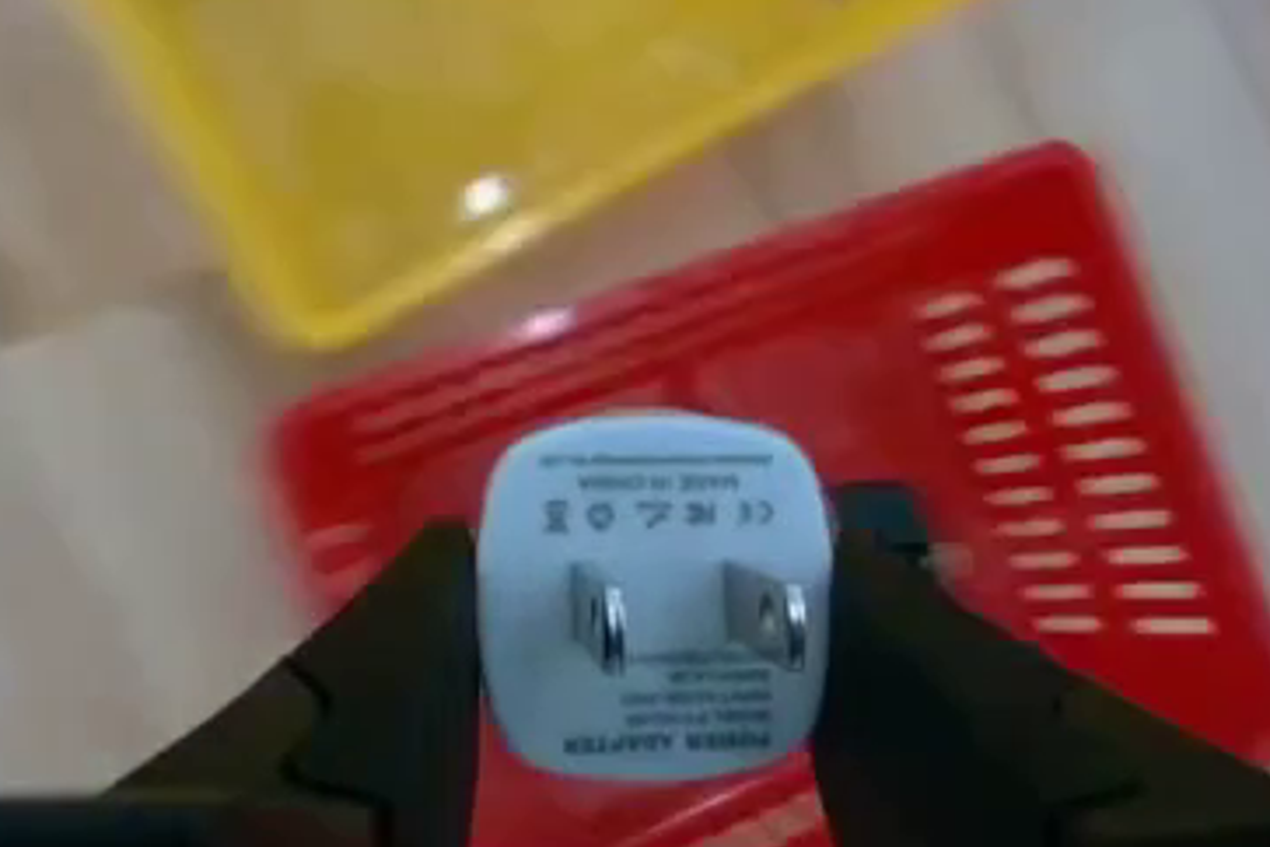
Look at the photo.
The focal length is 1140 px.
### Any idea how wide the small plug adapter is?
Around 2.9 centimetres.

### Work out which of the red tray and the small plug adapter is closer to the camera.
The small plug adapter.

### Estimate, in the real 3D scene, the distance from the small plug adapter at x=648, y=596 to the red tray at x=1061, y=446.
Around 15.7 centimetres.

